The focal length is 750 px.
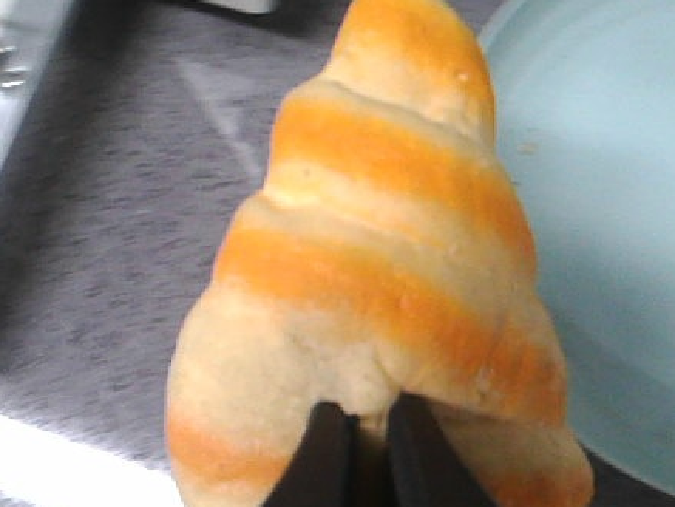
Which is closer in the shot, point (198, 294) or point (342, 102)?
point (342, 102)

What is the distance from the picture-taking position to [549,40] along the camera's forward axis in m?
0.27

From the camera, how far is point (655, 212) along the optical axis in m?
0.26

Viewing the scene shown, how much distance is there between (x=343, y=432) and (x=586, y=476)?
48mm

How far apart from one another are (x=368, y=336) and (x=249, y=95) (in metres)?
0.20

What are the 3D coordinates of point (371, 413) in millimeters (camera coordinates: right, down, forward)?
(5, 23, 111)

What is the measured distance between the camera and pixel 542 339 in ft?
0.42

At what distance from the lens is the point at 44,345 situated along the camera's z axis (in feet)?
0.92

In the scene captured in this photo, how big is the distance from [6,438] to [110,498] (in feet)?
0.14

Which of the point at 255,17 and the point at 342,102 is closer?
the point at 342,102

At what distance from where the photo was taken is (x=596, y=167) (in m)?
0.27

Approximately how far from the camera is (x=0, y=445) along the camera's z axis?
0.27 meters

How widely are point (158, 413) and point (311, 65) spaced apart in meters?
0.14

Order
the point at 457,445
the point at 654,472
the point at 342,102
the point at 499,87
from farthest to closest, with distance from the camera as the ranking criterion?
the point at 499,87
the point at 654,472
the point at 342,102
the point at 457,445

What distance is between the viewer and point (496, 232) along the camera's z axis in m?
0.13

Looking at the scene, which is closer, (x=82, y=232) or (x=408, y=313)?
(x=408, y=313)

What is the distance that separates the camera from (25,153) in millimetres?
300

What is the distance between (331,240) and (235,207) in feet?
0.55

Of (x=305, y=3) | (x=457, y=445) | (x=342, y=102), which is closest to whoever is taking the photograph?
(x=457, y=445)

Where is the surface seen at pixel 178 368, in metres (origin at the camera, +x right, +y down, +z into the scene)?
(-0.027, 0.019, 0.129)

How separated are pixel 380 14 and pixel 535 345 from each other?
6.7 cm

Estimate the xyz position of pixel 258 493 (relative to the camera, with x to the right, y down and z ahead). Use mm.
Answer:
(-12, 36, 116)

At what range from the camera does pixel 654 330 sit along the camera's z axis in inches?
9.92
